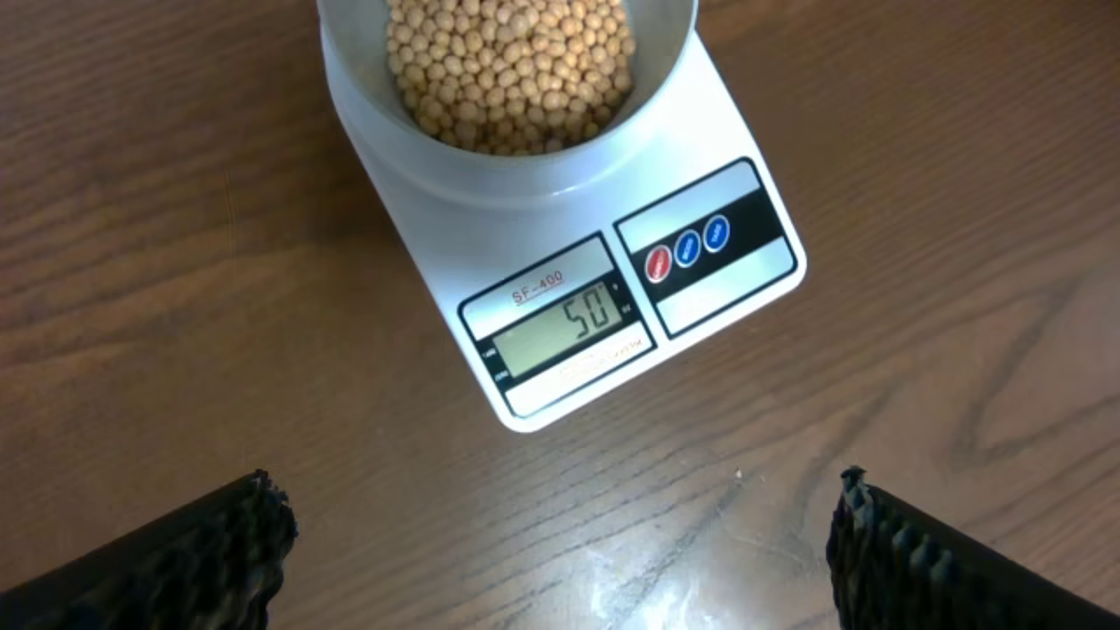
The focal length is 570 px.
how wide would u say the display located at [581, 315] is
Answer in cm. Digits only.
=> 1.9
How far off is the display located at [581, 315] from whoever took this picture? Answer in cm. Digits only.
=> 23.8
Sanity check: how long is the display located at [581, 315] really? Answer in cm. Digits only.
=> 5.2
